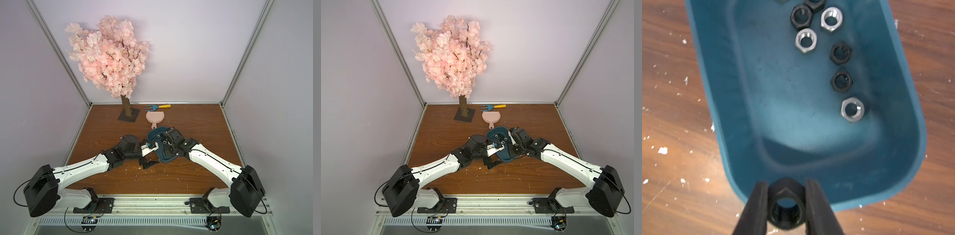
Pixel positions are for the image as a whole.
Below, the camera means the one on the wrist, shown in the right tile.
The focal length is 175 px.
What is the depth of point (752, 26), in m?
0.23
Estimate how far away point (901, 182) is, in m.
0.13
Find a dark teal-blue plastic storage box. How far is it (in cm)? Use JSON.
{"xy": [899, 151], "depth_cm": 15.2}
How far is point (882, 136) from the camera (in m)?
0.18
